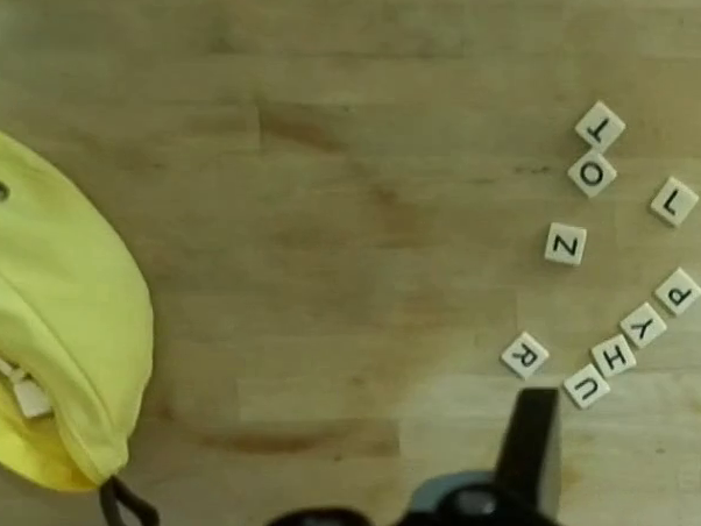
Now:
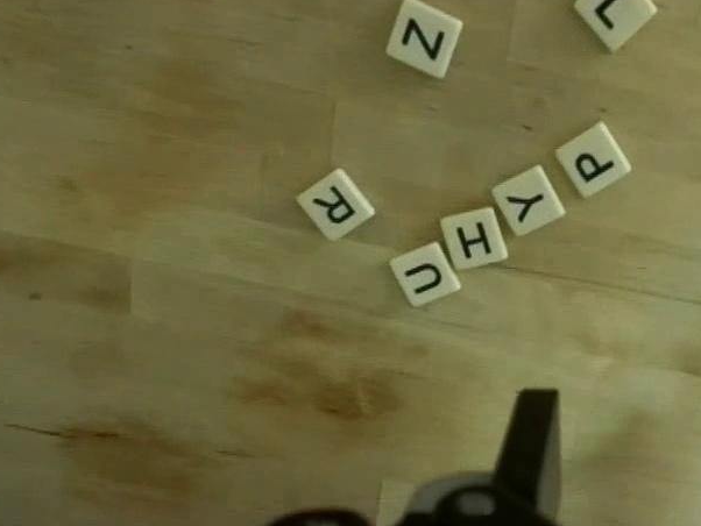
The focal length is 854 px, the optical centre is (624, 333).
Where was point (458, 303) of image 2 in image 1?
[609, 400]
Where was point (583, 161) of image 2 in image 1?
[673, 293]
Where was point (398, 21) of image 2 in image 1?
[549, 238]
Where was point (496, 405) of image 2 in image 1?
[644, 462]
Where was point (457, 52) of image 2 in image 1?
[586, 248]
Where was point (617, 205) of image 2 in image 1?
[698, 315]
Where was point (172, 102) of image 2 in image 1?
[418, 316]
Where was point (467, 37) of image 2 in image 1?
[590, 238]
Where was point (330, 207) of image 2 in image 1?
[522, 357]
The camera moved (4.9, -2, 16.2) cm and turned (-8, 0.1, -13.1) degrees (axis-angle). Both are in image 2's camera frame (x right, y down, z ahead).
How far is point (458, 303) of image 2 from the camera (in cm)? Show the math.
Same point in image 1: (609, 400)
Lens distortion: small
Corrected for the turn = (609, 400) rotated by (8, -0.1, 13.1) degrees = (606, 276)
Disparity in x = 606 - 458 = 148 px
Pixels from centre = 606 - 624 = -18 px
Depth = (focal length * move right - pixels from centre * move ahead) / disparity = (854 * 4.9 - (-18) * 16.2) / 148 = (4184.6 - (-291.6)) / 148 = 4476.2 / 148 = 30.2 cm
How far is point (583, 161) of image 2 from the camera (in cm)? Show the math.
Same point in image 1: (673, 293)
Lens distortion: small
Corrected for the turn = (673, 293) rotated by (8, -0.1, 13.1) degrees = (694, 185)
Disparity in x = 694 - 583 = 111 px
Pixels from centre = 694 - 624 = 70 px
Depth = (focal length * move right - pixels from centre * move ahead) / disparity = (854 * 4.9 - 70 * 16.2) / 111 = (4184.6 - 1134) / 111 = 3050.6 / 111 = 27.5 cm
